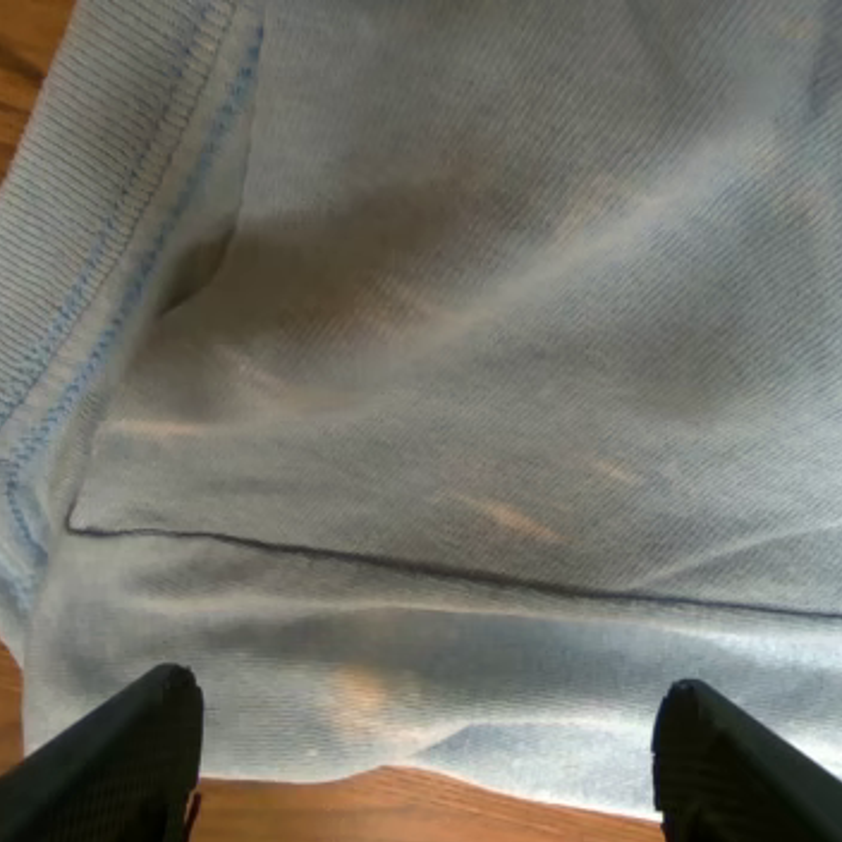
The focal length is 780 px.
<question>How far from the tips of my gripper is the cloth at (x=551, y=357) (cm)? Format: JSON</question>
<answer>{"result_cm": 5.2}</answer>
